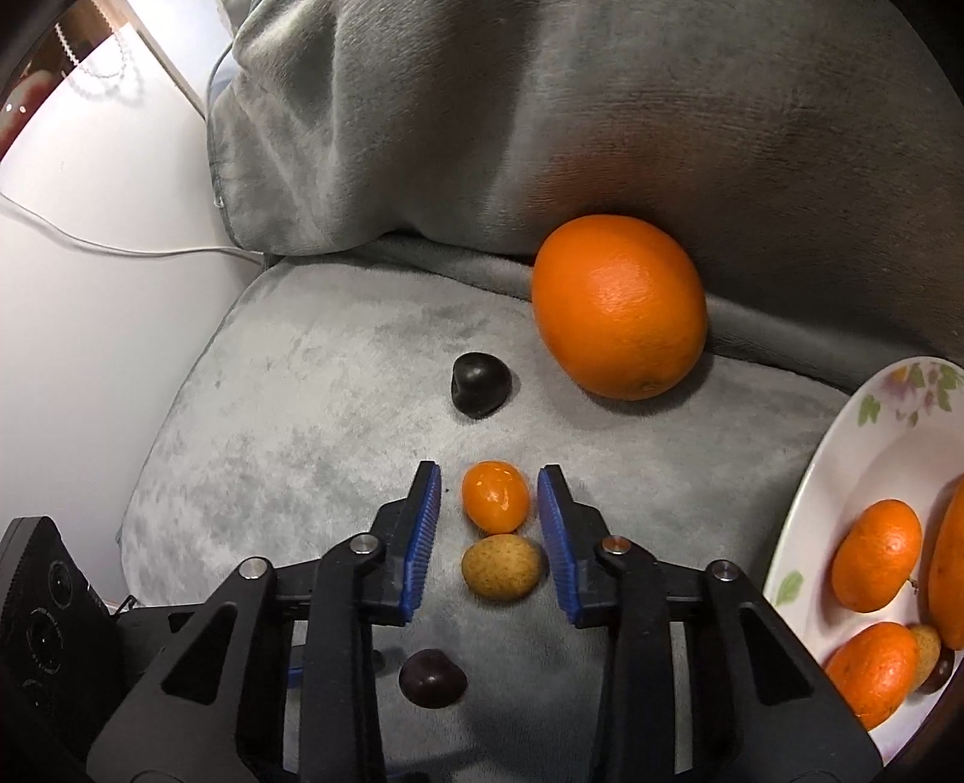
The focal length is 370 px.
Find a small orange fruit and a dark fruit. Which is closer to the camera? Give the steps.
Small orange fruit: at (493, 488), depth ≈ 12.6 cm
Dark fruit: at (480, 376), depth ≈ 15.0 cm
Depths: 12.6 < 15.0
Answer: small orange fruit
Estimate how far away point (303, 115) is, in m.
0.144
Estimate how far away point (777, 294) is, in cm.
10.4
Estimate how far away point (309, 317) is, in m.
0.257
